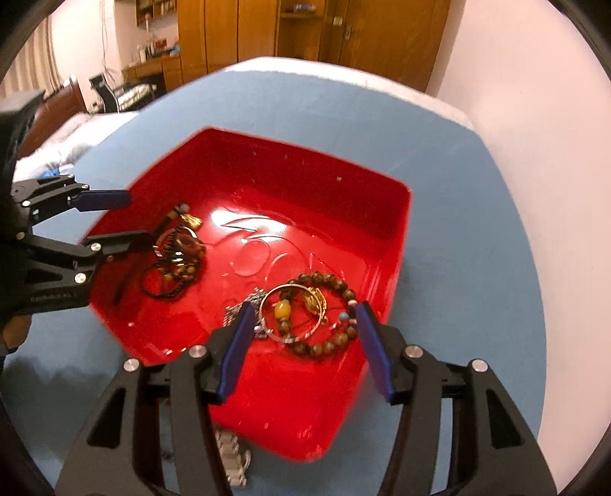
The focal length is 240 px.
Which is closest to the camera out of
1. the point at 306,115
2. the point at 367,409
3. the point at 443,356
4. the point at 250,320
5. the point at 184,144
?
the point at 250,320

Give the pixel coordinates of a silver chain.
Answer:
(256,297)

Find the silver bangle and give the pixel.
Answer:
(294, 315)

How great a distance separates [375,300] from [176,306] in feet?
0.573

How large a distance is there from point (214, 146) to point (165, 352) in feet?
0.797

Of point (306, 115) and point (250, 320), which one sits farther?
point (306, 115)

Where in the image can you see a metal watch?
(233,465)

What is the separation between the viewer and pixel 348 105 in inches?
18.71

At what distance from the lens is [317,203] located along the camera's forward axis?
26.8 centimetres

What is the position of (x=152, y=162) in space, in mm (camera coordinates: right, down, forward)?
(-251, -143, 302)

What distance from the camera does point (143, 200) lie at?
0.199m

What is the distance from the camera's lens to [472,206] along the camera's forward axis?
315 mm

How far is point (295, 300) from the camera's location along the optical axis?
19.9 centimetres

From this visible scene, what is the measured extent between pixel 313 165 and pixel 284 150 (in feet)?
0.121

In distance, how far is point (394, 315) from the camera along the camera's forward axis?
20.2 cm

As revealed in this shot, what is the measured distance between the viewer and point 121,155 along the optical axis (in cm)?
31.7

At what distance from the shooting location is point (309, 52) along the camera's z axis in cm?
155.7

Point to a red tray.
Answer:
(397,236)

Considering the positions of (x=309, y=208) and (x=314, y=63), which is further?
(x=314, y=63)

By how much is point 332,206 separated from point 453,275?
0.543 feet

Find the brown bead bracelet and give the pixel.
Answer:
(324, 343)

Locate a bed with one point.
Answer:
(76, 134)

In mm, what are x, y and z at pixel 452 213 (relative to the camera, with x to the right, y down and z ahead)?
(215, -55, 295)
